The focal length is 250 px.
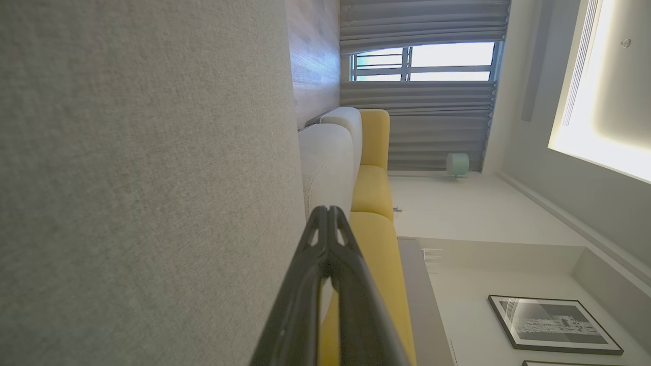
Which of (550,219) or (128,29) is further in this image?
(550,219)

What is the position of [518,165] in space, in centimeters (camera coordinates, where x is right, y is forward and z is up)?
(209.3, 263.7, 31.2)

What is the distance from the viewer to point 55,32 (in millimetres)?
99

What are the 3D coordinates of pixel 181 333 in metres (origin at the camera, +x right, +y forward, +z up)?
(-0.104, 0.174, -0.100)

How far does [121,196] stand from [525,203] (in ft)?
9.796

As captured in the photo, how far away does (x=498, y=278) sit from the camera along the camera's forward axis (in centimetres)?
178.2

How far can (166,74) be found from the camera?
0.162 metres

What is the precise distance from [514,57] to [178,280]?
3594mm

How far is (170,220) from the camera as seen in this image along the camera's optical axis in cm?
16.6

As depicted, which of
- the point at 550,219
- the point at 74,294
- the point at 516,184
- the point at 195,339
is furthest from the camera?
the point at 516,184

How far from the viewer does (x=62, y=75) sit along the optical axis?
0.336 feet

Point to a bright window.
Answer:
(448, 61)

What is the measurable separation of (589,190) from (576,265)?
62.4 cm

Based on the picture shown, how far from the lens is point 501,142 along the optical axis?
114.29 inches

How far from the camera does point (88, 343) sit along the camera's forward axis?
11.2 cm

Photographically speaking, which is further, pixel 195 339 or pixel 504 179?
pixel 504 179

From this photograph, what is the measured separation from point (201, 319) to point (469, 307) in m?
1.821

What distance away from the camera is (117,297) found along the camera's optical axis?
128 mm
